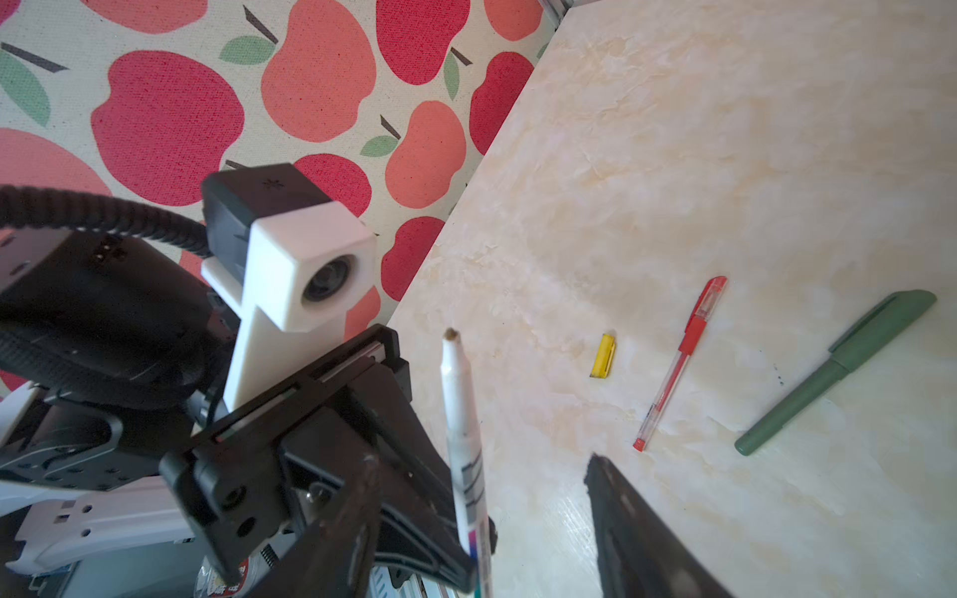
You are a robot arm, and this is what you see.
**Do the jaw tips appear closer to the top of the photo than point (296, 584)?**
yes

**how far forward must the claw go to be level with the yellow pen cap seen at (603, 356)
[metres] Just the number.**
0.201

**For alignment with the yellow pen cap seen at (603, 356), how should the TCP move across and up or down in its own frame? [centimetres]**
right 11.7; down 11.1

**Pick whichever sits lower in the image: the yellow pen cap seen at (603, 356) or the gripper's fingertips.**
the gripper's fingertips

